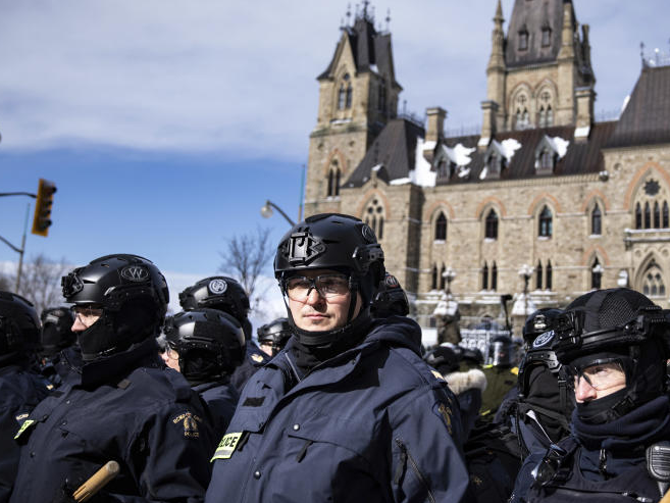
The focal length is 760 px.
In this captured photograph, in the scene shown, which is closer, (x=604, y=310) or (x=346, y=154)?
(x=604, y=310)

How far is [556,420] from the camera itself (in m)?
5.06

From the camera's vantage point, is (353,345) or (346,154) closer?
(353,345)

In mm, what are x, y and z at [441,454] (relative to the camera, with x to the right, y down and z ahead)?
(373, 702, 2688)

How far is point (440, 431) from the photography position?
2.72 meters

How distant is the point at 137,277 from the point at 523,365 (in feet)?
8.93

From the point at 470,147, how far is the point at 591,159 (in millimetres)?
9399

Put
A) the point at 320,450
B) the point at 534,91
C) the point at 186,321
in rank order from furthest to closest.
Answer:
the point at 534,91 > the point at 186,321 > the point at 320,450

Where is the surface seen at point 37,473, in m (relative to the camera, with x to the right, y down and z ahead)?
(-1.34, 1.00, 3.72)

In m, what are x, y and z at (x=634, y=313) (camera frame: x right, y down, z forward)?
(1.15, 0.24, 2.86)

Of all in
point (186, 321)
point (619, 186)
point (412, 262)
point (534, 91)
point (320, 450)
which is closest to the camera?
point (320, 450)

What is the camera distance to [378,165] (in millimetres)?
52938

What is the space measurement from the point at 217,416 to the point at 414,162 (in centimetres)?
4912

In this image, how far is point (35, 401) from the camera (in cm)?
479

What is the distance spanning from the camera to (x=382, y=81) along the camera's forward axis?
59949 mm

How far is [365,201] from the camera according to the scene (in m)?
52.2

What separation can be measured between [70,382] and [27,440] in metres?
0.37

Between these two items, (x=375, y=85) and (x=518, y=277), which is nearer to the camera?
(x=518, y=277)

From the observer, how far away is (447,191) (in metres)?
50.3

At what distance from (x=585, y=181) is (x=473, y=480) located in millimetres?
44200

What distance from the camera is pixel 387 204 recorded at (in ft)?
168

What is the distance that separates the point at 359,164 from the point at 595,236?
61.2 ft

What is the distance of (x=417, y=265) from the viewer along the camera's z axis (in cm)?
5078
